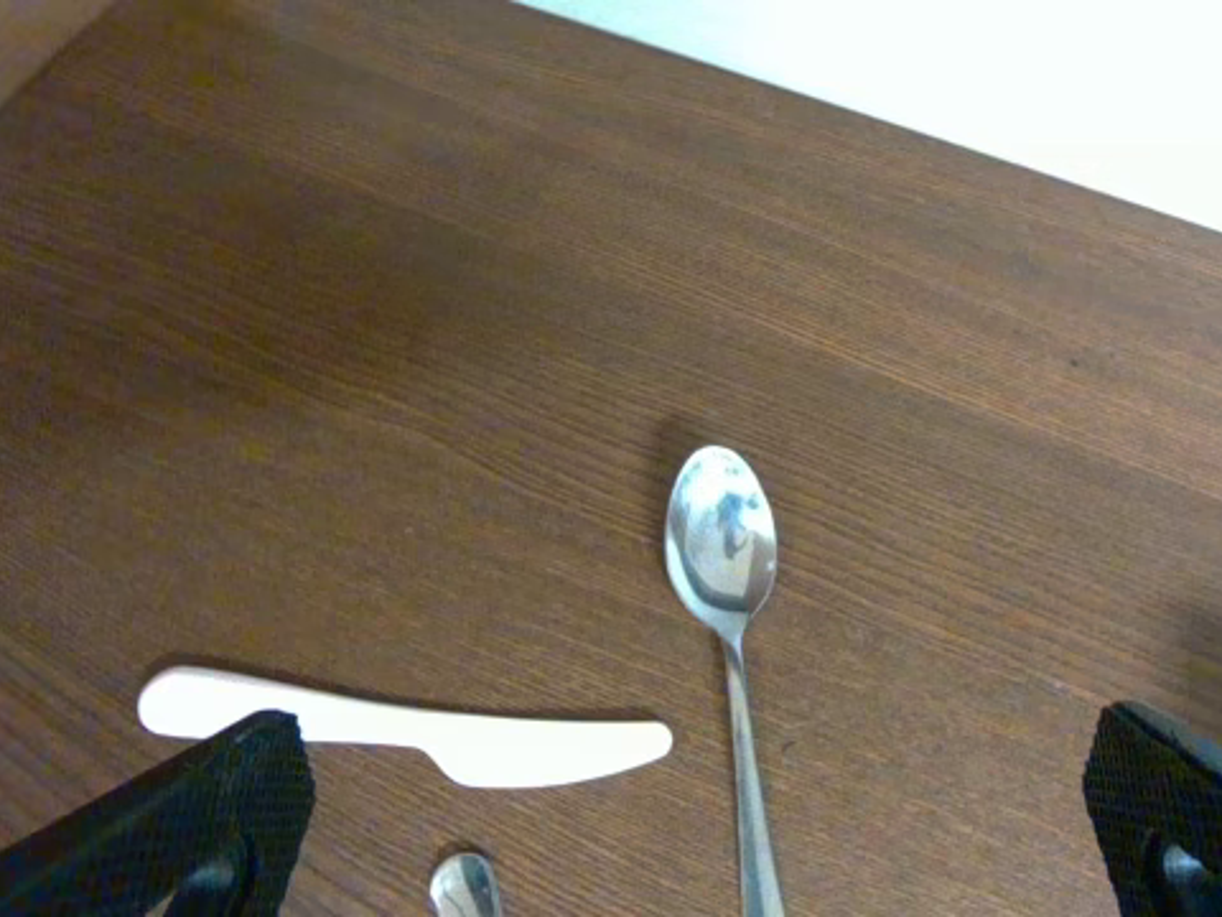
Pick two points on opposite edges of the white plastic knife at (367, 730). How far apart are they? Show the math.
Physical size: about 17.0 cm
Edges: (138, 703), (646, 763)
Apparent size = sqrt((646 - 138)^2 + (763 - 703)^2) = 512 px
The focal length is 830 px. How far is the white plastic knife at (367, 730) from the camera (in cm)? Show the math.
Distance from the camera = focal length * physical size / apparent size = 830 * 17.0 / 512 = 27.6 cm
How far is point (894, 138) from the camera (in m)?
0.415
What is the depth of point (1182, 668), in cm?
30.4
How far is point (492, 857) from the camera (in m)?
0.261
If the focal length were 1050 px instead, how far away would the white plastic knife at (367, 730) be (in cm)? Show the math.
Distance from the camera = focal length * physical size / apparent size = 1050 * 17.0 / 512 = 34.9 cm
